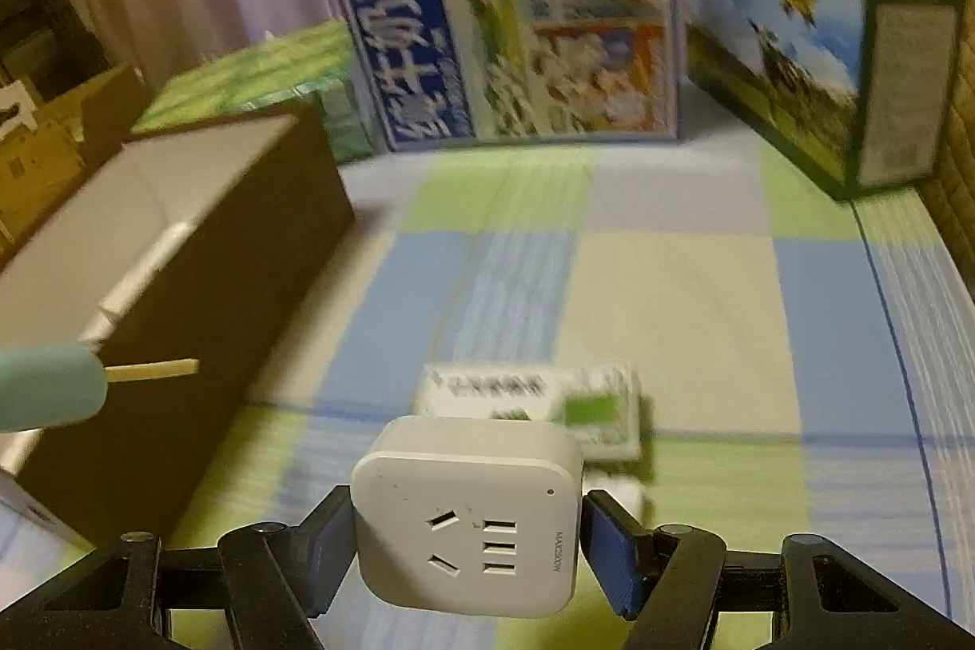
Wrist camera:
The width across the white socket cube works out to 4.9 cm.
